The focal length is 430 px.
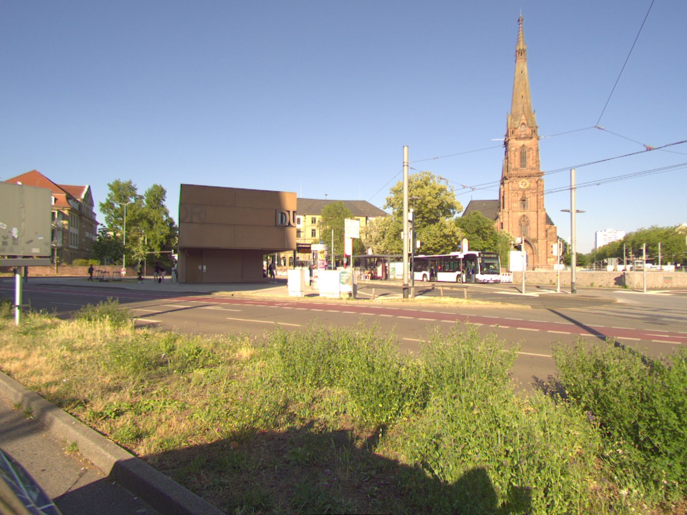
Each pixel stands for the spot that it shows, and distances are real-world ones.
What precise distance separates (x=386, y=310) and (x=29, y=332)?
387 inches

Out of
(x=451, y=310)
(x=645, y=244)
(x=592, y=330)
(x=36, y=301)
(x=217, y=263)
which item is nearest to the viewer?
(x=592, y=330)

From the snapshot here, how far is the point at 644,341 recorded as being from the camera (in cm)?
898

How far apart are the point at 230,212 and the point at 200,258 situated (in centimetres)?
545

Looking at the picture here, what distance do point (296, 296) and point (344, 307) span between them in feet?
18.7

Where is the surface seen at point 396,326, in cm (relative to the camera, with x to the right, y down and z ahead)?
(138, 178, 1128)

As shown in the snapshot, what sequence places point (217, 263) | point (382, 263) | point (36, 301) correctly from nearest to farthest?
point (36, 301) < point (217, 263) < point (382, 263)

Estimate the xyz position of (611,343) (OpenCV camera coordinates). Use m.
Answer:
(5.49, 1.73, 8.70)

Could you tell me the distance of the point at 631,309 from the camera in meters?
17.2

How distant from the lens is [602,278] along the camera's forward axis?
36.6 m

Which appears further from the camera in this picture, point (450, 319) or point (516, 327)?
point (450, 319)

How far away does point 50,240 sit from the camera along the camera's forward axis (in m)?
10.6

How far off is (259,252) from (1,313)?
85.5ft

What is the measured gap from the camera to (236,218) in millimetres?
34171

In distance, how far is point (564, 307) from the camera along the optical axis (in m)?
18.2

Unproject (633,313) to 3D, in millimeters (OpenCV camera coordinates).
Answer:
(10505, 1970, 15354)

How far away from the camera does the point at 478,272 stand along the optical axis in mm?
36729

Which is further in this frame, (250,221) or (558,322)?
(250,221)

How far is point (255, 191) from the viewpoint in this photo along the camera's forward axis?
34.9 m

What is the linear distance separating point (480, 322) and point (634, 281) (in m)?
29.3

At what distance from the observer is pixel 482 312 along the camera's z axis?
14641 mm

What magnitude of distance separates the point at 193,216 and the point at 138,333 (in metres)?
25.1
